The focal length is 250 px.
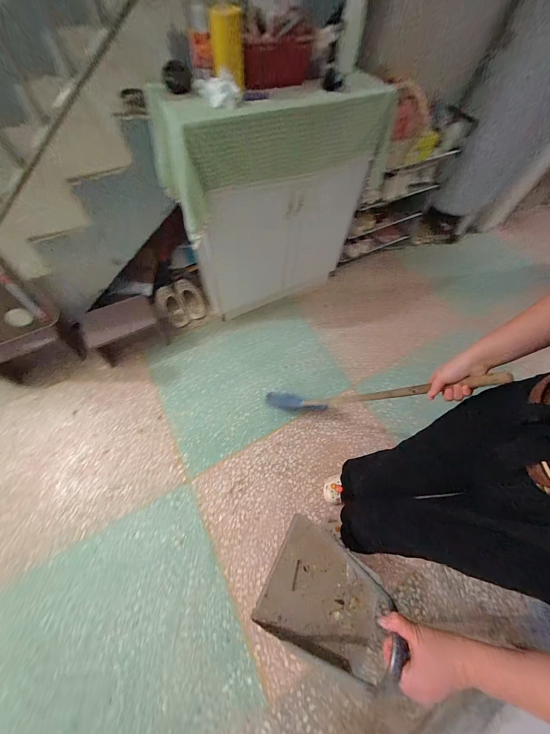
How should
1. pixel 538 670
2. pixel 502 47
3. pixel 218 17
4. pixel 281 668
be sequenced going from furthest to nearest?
pixel 502 47
pixel 281 668
pixel 218 17
pixel 538 670

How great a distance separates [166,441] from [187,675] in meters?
0.79

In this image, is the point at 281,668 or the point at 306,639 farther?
the point at 281,668

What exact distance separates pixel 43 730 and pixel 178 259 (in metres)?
1.89

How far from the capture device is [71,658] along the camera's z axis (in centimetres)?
85.1

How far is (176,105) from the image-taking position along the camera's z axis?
812 millimetres

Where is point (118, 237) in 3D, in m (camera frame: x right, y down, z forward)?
(-0.751, -0.621, 1.197)

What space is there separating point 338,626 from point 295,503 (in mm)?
388

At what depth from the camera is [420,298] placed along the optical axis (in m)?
1.75

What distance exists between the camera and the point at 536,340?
15.36 inches

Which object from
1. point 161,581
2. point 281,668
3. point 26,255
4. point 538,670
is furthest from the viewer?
point 26,255

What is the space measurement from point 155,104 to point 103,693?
6.347 ft

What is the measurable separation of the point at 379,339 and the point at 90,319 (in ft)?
5.17

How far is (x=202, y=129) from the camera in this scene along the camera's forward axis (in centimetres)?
71.6

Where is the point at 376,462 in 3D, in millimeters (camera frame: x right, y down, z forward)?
(333, 313, 816)

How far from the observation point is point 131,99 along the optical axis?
0.84 metres

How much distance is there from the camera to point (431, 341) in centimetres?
151.7

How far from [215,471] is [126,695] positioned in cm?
71.0

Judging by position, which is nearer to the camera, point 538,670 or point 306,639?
point 538,670

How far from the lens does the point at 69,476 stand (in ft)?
3.56

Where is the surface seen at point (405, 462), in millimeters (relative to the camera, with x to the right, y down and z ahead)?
(367, 268, 704)

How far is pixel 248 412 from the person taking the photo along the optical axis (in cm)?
126.3

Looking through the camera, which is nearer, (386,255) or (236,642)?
(236,642)
